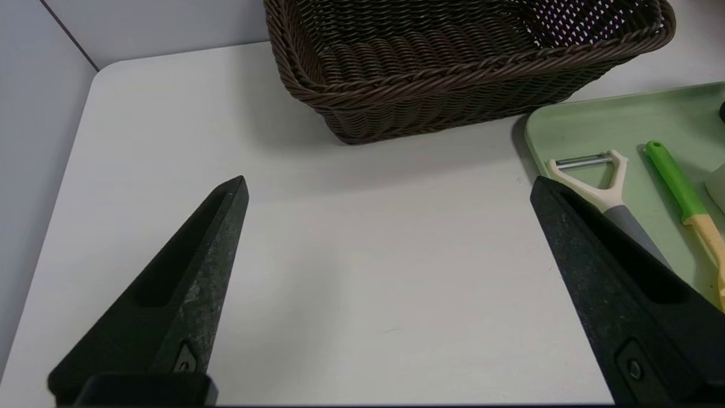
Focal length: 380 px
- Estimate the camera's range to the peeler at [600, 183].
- Estimated at 324 millimetres.
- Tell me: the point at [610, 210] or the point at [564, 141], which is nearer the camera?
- Pretty sure it's the point at [610, 210].
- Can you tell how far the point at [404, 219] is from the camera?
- Looks like 316 millimetres.
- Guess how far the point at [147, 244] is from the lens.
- I'd estimate 313 millimetres.
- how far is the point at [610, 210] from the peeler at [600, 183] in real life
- Looks like 36 millimetres.
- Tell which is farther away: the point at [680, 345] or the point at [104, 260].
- The farther one is the point at [104, 260].
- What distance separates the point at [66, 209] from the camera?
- Somewhere near 332 millimetres.
